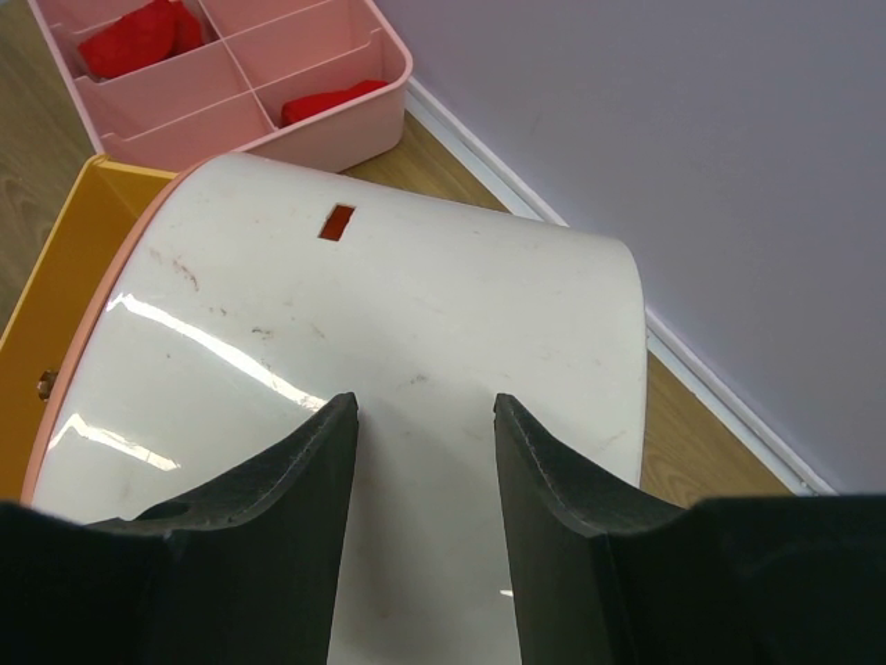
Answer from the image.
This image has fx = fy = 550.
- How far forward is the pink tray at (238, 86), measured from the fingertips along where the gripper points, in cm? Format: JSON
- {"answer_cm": 36.3}
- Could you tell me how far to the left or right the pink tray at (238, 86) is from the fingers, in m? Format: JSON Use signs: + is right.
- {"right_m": -0.163}
